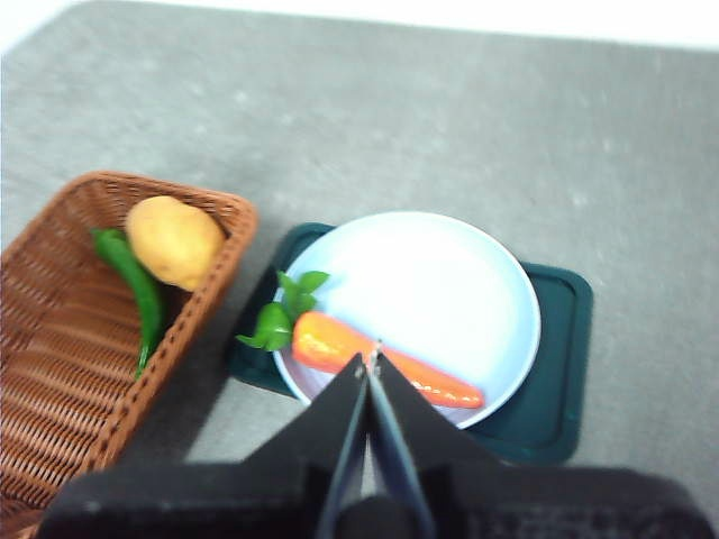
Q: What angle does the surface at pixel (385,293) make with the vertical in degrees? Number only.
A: 88
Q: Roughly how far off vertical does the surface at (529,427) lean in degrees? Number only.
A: 87
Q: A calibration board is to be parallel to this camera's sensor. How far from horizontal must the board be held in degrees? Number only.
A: 38
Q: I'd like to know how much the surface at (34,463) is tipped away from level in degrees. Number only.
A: 1
